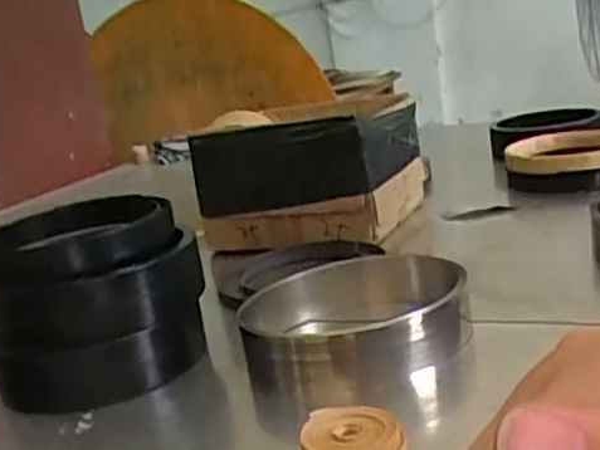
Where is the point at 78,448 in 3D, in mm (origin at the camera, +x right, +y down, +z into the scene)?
(-161, 163, 554)

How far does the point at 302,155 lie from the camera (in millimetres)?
920

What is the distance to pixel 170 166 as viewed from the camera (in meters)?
1.923

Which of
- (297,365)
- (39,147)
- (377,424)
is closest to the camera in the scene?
(377,424)

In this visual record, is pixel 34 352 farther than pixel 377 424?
Yes

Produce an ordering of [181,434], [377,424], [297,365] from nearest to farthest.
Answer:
1. [377,424]
2. [297,365]
3. [181,434]

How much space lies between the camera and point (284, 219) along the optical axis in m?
0.947

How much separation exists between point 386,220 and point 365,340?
38.5 cm

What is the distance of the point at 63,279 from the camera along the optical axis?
651 millimetres

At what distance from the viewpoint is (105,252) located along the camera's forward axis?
25.51 inches

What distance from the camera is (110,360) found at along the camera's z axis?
1.966 ft

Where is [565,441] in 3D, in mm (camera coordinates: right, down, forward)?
(49, 40, 143)

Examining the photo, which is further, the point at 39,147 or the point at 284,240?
the point at 39,147

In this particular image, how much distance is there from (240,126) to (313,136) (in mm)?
111

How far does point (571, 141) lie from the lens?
1304 mm

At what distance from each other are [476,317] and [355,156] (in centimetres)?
30.2

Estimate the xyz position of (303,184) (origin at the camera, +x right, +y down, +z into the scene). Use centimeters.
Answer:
(0.5, -5.2, 96.4)

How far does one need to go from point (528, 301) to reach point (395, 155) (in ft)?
1.141

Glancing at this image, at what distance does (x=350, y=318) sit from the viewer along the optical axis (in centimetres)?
71.1

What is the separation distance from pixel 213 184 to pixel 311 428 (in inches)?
24.06

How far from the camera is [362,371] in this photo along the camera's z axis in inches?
22.74

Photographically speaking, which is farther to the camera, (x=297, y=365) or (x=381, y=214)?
(x=381, y=214)

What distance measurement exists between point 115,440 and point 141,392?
0.054 m
